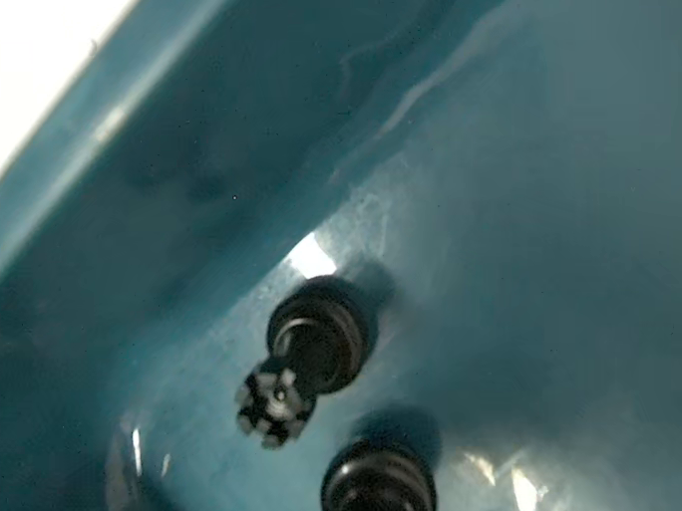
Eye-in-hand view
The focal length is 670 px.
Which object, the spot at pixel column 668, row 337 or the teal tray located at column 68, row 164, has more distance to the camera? the spot at pixel column 668, row 337
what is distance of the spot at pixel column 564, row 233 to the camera 10.8 centimeters
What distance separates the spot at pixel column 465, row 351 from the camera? 11.7 centimeters
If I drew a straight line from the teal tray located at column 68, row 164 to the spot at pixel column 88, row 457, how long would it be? 9.1 centimeters
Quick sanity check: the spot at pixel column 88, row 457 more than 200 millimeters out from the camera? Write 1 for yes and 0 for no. 0
